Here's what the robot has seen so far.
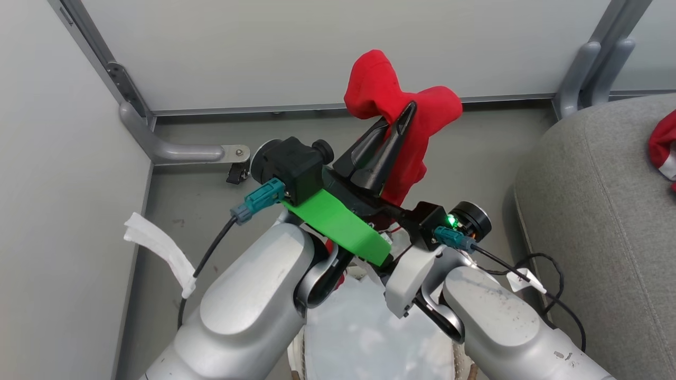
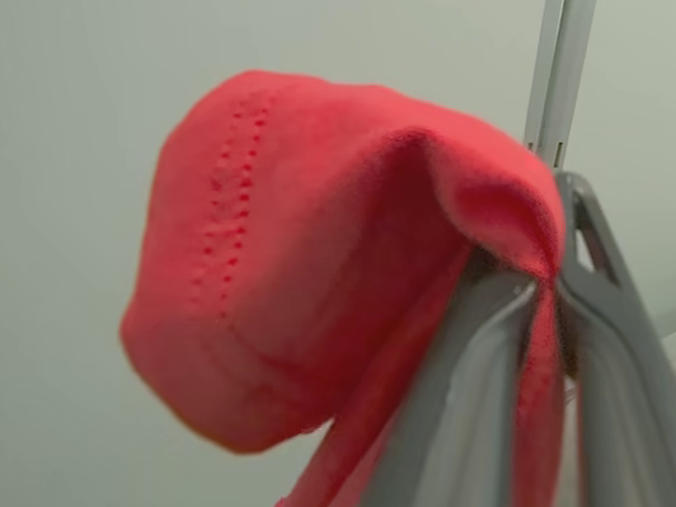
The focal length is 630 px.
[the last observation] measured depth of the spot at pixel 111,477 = 62.5 centimeters
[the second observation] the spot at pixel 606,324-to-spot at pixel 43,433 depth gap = 50.7 centimeters
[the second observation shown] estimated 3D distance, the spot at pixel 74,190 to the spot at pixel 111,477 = 26.2 centimeters
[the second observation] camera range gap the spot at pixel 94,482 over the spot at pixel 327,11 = 9.6 centimeters
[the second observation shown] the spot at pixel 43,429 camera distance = 57.5 centimeters
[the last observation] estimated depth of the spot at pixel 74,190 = 50.3 centimeters
